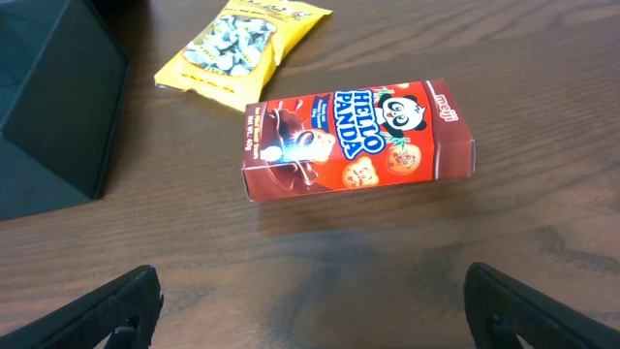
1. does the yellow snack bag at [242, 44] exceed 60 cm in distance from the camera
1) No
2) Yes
1
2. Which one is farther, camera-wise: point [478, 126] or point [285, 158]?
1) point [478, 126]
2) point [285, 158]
1
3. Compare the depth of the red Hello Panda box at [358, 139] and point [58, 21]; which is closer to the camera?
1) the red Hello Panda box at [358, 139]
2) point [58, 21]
1
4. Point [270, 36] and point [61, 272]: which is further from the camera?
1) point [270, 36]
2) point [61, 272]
1
